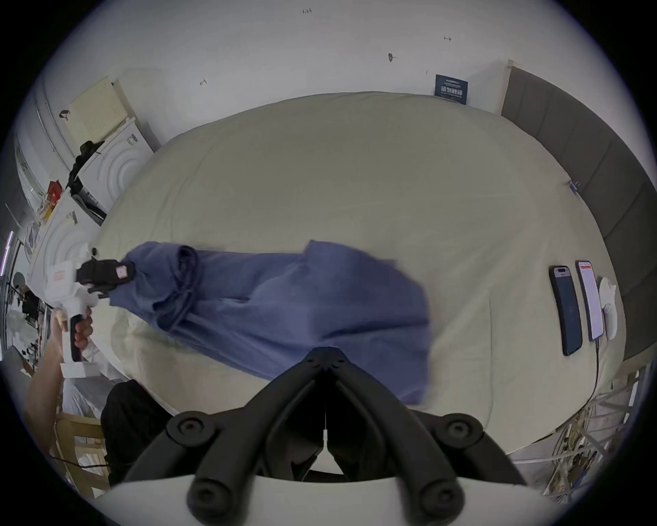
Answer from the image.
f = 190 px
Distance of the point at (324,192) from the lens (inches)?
around 11.9 inches

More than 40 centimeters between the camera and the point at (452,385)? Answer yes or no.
no

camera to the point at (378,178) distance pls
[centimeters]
around 30.3 centimeters

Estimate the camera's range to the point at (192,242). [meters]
around 0.297 meters

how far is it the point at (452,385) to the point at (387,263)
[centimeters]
around 16.2 centimeters

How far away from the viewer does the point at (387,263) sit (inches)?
around 9.0 inches

